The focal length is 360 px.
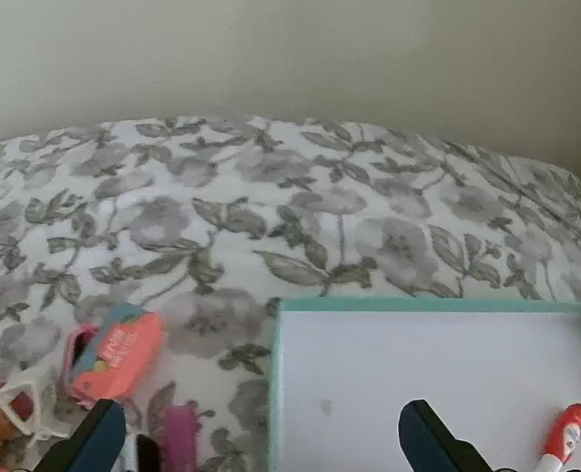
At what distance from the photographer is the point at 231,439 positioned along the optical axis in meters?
0.199

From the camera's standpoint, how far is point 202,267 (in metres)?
0.287

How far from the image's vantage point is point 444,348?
0.244m

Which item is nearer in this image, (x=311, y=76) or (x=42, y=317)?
(x=42, y=317)

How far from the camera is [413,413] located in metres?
0.100

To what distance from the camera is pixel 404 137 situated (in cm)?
43.9

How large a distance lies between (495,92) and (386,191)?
266mm

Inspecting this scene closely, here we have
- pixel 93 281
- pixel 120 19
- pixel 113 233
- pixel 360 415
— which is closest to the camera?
pixel 360 415

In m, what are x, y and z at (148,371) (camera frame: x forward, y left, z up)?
(0.227, 0.099, -0.093)

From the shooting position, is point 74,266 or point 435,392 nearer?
point 435,392

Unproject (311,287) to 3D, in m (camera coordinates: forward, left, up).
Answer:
(0.278, -0.017, -0.040)

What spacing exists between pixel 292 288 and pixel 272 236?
0.187 feet

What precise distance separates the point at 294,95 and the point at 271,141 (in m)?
0.102

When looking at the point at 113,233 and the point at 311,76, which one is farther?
the point at 311,76

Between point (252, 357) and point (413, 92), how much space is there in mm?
403

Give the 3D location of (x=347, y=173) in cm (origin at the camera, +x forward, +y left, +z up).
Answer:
(37.8, -6.0, 6.7)

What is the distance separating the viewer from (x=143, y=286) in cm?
27.5

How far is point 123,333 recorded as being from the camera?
0.210m

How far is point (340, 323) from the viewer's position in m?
0.251

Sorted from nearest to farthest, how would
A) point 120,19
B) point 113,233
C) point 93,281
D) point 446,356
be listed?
point 446,356
point 93,281
point 113,233
point 120,19

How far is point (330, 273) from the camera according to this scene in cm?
28.8

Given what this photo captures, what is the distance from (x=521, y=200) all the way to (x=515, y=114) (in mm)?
165

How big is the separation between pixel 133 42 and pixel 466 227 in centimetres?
46.7
